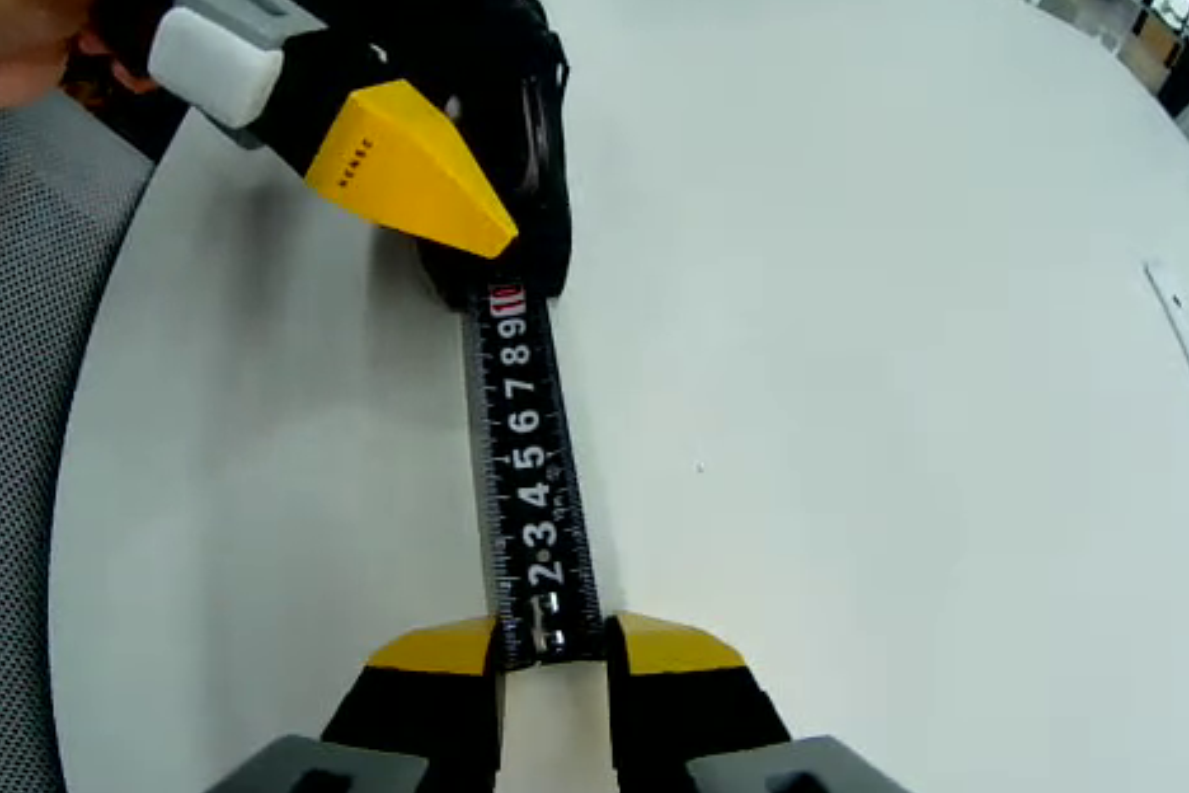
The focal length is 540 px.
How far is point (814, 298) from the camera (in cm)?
16.4
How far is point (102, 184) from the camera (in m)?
0.211
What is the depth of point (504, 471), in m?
0.130
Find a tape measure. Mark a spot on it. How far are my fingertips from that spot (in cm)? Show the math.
Where the fingertips would meet: at (557, 613), depth ≈ 12.5 cm
Tape measure: at (534, 535), depth ≈ 12.2 cm
Forward = object depth - fingertip depth = 12.2 - 12.5 = -0.3 cm
Right of the fingertips ≈ -0.6 cm
Down from the fingertips ≈ -2.2 cm
Straight-line distance = √(forward² + right² + down²) = √((-0.3)² + (-0.6)² + (-2.2)²) = 2.3 cm
